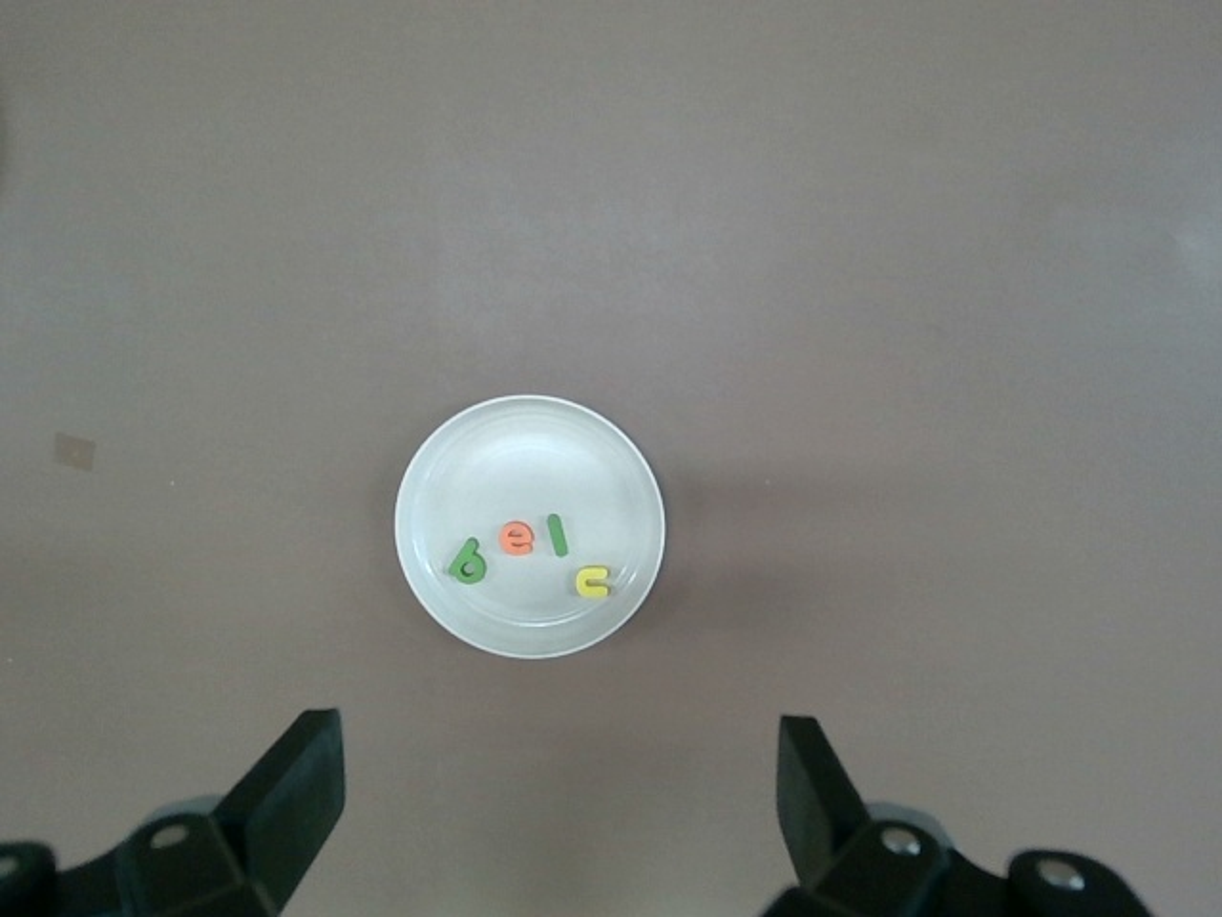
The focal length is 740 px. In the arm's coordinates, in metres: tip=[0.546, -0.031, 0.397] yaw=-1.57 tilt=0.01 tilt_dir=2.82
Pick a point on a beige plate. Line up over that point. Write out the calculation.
Beige plate: at (531, 446)
Spot straight below the gripper: (597, 475)
Error right in the image ≈ -0.050 m
Error up in the image ≈ 0.024 m
Image right, in the arm's axes = (cos(yaw), sin(yaw)) = (cos(-1.57), sin(-1.57)) = (0.001, -1.000)
Image up, in the arm's axes = (-sin(yaw), cos(yaw)) = (1.000, 0.001)
Move = error right × image right + error up × image up = -0.050 × (0.001, -1.000) + 0.024 × (1.000, 0.001) = (0.024, 0.050) m
Goal = tip + move = (0.546, -0.031) + (0.024, 0.050) = (0.570, 0.019) m
Distance to move = √(0.024² + 0.050²) = 0.055 m
Already lined up (within 0.02 m)? 0.055 ≥ 0.02, so no
